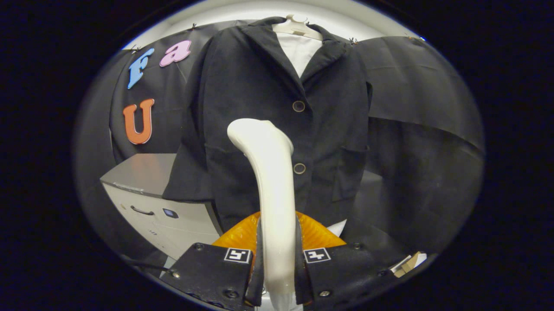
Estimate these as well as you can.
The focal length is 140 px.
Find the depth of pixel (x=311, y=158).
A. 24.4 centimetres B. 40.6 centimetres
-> A. 24.4 centimetres
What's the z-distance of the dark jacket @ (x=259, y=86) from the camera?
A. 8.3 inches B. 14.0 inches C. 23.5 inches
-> A. 8.3 inches
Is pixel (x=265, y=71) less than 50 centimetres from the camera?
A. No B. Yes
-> B. Yes
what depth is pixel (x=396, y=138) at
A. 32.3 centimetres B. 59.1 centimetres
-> B. 59.1 centimetres
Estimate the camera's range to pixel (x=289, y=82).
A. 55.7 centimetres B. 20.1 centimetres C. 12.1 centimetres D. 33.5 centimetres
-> B. 20.1 centimetres
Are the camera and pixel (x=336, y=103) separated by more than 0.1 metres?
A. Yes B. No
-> A. Yes
